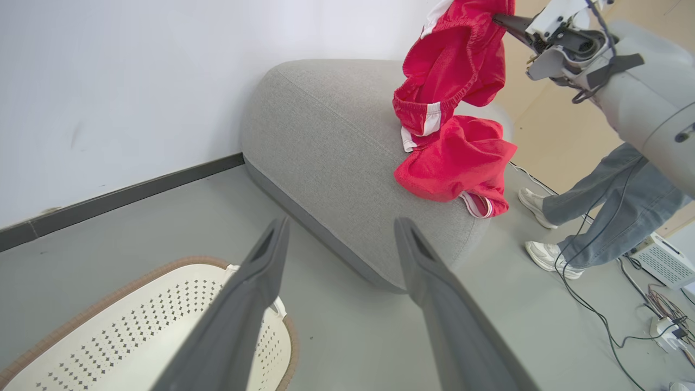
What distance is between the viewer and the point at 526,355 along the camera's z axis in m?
0.683

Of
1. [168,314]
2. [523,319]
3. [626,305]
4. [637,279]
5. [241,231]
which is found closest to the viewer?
[168,314]

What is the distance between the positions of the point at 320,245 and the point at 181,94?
1.447 ft

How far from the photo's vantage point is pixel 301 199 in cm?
58.3

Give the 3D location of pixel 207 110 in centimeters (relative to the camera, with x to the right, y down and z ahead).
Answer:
(-29.1, -17.0, 55.5)

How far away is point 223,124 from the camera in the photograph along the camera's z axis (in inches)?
24.28

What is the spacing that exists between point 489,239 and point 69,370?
3.771 feet

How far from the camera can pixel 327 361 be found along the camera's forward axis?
0.487 metres

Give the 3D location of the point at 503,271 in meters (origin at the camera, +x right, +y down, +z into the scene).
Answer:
(0.548, 0.282, 0.923)

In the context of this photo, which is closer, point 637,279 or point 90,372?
point 90,372

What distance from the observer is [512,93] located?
1.599 meters

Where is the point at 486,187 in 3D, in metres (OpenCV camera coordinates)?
(0.226, -0.007, 0.428)

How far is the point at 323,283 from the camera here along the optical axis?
1.981ft

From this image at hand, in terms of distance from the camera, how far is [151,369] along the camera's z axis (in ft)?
1.228

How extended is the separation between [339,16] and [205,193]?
551 millimetres

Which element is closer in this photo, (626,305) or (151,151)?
(151,151)

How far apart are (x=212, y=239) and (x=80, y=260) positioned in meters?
0.218

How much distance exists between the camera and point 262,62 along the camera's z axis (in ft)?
1.901

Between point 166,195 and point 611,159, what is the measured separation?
157.9 cm

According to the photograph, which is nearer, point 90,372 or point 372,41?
point 90,372

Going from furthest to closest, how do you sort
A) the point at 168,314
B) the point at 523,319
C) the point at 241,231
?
the point at 523,319 > the point at 241,231 > the point at 168,314

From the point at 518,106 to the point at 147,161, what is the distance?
6.166 ft

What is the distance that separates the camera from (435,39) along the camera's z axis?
381mm
